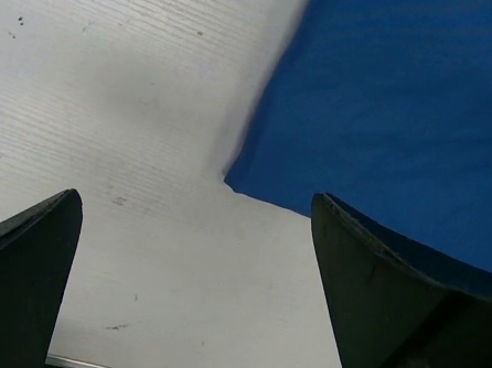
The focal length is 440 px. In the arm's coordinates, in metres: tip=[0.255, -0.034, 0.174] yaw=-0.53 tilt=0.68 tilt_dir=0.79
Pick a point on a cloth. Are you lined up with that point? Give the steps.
Cloth: at (414, 101)
Going straight down, the gripper lands at: (163, 123)
Gap right in the picture: about 0.181 m
Gap up in the picture: about 0.014 m
Picture right, in the arm's axes = (cos(yaw), sin(yaw)) = (cos(-0.53), sin(-0.53)) = (0.863, -0.506)
Picture up, in the arm's axes = (-sin(yaw), cos(yaw)) = (0.506, 0.863)
Move = gap right * picture right + gap up * picture up = 0.181 * (0.863, -0.506) + 0.014 * (0.506, 0.863) = (0.163, -0.080) m
Target = tip + move = (0.255, -0.034) + (0.163, -0.080) = (0.418, -0.114) m
Length of the move = sqrt(0.163^2 + (-0.080)^2) = 0.182 m
Lined up (within 0.02 m)? 0.182 >= 0.02, so no
